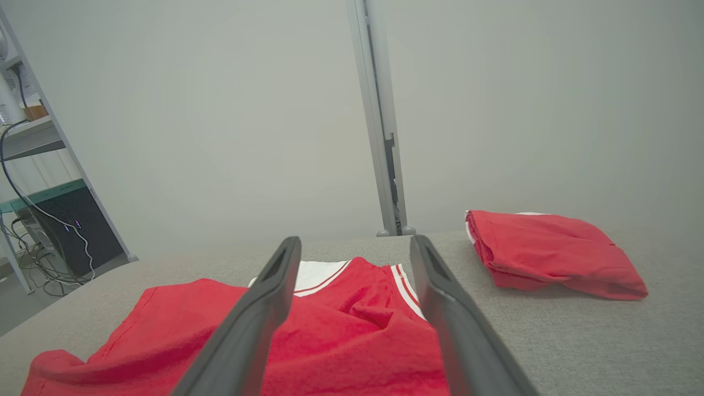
Question: The spot at pixel (226, 378) from the spot at pixel (166, 202), distance (millimeters)?
Answer: Around 1008mm.

Question: What's the distance from my viewpoint to the spot at pixel (654, 184) (millimeters)?
Answer: Around 611mm.

Question: So how far away from us is the spot at pixel (166, 202) in this picture (millimeters)?
Answer: Around 885mm.

Question: Is the spot at pixel (226, 378) at less than 100mm from the camera? Yes or no?
Answer: Yes.

Question: Between the spot at pixel (503, 170) and the spot at pixel (654, 184), how far is it (millimeters)?
Answer: Around 344mm.

